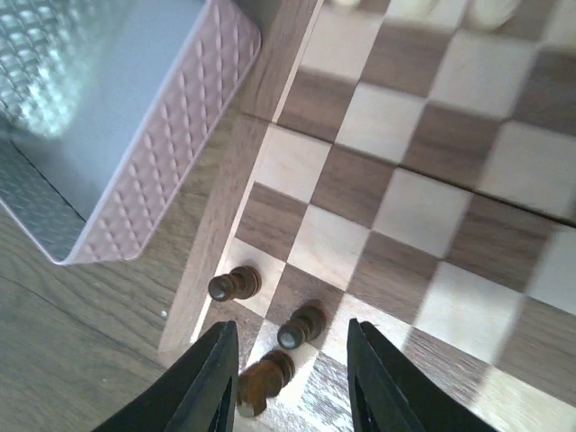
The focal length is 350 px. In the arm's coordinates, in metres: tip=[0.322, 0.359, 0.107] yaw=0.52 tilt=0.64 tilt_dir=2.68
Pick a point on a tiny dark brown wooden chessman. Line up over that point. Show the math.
Tiny dark brown wooden chessman: pixel (304, 326)
Going straight down, the gripper lands at: (348, 305)
Gap right in the image ≈ -0.014 m
Gap up in the image ≈ -0.007 m
Image right, in the arm's axes = (cos(yaw), sin(yaw)) = (cos(0.52), sin(0.52)) = (0.868, 0.497)
Image up, in the arm's axes = (-sin(yaw), cos(yaw)) = (-0.497, 0.868)
Move = gap right × image right + gap up × image up = -0.014 × (0.868, 0.497) + (-0.007) × (-0.497, 0.868) = (-0.009, -0.013) m
New position = tip + move = (0.322, 0.359) + (-0.009, -0.013) = (0.313, 0.346) m
Length of the move = √((-0.009)² + (-0.013)²) = 0.016 m
Lined up before the move (within 0.02 m)? 0.016 < 0.02, so yes
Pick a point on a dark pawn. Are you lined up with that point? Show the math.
Dark pawn: pixel (240, 283)
Going straight down, the gripper lands at: (348, 305)
Gap right in the image ≈ -0.046 m
Gap up in the image ≈ 0.009 m
Image right, in the arm's axes = (cos(yaw), sin(yaw)) = (cos(0.52), sin(0.52)) = (0.868, 0.497)
Image up, in the arm's axes = (-sin(yaw), cos(yaw)) = (-0.497, 0.868)
Move = gap right × image right + gap up × image up = -0.046 × (0.868, 0.497) + 0.009 × (-0.497, 0.868) = (-0.044, -0.015) m
New position = tip + move = (0.322, 0.359) + (-0.044, -0.015) = (0.278, 0.344) m
Length of the move = √((-0.044)² + (-0.015)²) = 0.046 m
Lined up (within 0.02 m)? 0.046 ≥ 0.02, so no
